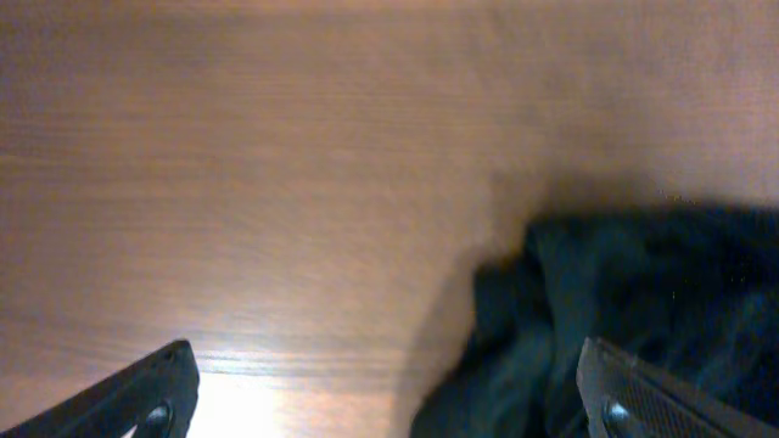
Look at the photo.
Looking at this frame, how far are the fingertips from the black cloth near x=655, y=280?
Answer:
around 24.8 cm
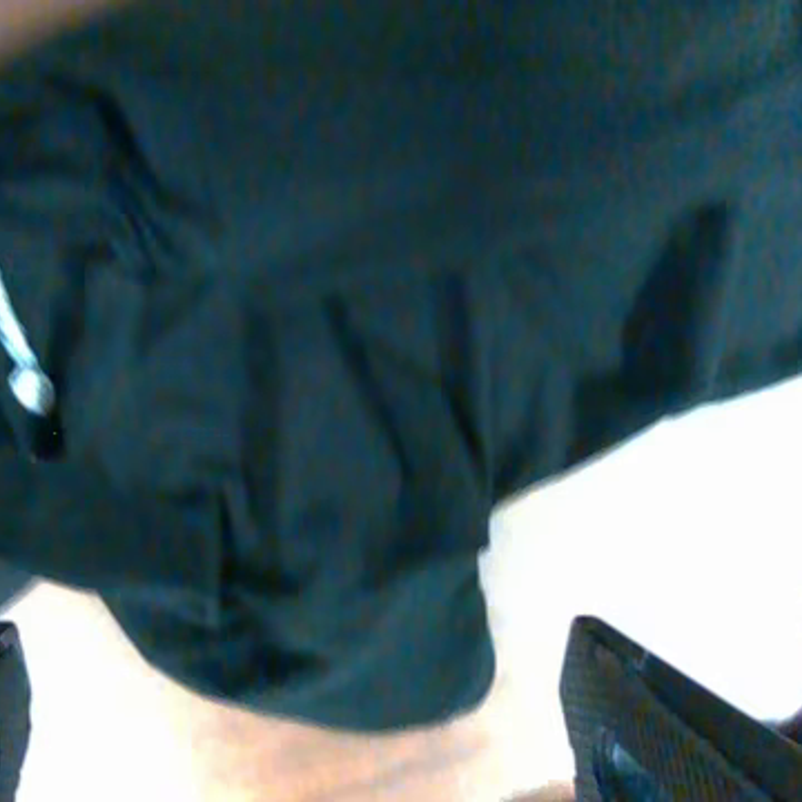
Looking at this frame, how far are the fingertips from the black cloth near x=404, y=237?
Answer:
around 28.2 cm
